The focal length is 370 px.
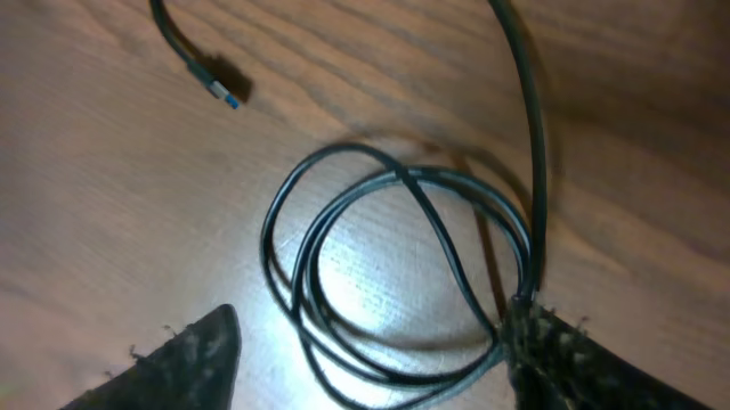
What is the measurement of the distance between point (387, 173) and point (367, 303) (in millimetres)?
67

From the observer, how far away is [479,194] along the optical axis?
0.169 m

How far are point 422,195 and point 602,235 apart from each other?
3.08 inches

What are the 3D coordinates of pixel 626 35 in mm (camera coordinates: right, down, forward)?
(107, -67, 147)

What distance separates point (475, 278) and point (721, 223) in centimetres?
9.7

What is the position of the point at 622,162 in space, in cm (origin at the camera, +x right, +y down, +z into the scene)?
(10.8, -1.7, 15.2)

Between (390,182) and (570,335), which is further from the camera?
(390,182)

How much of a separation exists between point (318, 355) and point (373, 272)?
0.058m

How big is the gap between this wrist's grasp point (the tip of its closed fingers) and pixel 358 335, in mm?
104

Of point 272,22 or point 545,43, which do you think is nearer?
point 545,43

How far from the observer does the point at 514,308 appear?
9.2 cm

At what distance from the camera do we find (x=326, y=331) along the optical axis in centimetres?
19.7

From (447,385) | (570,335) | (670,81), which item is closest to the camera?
(570,335)

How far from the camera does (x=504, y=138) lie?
0.537ft

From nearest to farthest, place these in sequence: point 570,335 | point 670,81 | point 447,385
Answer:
point 570,335, point 670,81, point 447,385

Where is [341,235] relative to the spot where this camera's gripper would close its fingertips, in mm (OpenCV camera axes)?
(-10, -19, 95)

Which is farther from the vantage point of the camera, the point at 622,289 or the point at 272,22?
the point at 272,22

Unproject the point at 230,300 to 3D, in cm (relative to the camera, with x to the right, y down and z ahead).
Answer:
(-7.5, 5.6, 21.3)

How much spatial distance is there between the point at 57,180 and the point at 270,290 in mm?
168

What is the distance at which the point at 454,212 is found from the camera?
0.173 m

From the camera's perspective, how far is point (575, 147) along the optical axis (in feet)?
0.513

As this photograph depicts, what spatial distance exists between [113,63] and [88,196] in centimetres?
8.5

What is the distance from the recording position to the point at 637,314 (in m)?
0.157

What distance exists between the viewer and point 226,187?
20.6cm

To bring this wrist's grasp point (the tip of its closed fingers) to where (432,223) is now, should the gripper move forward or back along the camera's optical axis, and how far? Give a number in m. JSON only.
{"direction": "forward", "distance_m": 0.078}

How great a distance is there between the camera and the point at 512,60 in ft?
0.524

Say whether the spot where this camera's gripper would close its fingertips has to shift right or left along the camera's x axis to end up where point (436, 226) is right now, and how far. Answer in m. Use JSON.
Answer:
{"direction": "right", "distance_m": 0.035}
